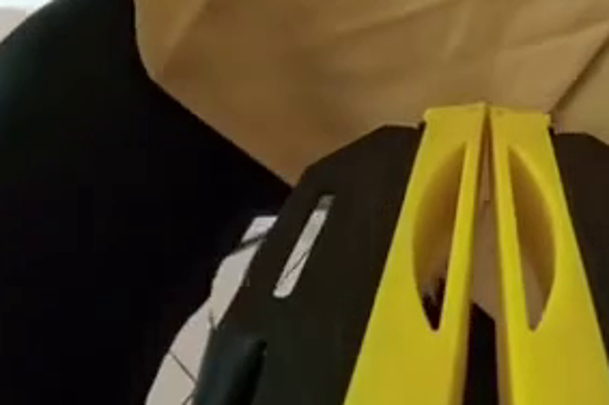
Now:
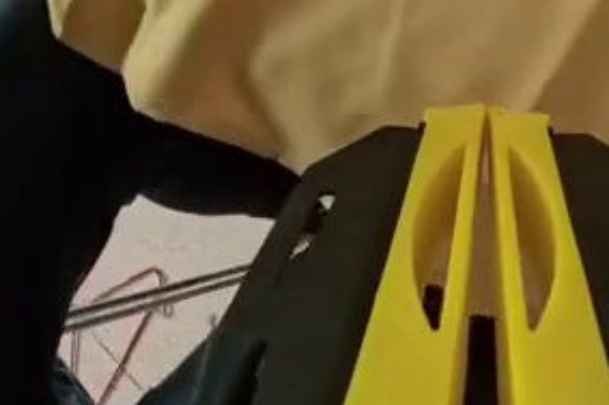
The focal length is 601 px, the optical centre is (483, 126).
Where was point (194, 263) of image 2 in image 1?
hidden
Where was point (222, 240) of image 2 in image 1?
hidden
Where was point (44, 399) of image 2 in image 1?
out of view
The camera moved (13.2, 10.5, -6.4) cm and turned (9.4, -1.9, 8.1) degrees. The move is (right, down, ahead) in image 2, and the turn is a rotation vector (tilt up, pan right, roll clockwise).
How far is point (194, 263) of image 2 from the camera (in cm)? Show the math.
Same point in image 1: hidden, so can't triangulate
Depth ≈ 110.1 cm
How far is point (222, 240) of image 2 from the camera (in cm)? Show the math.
Same point in image 1: hidden, so can't triangulate
Depth ≈ 108.6 cm
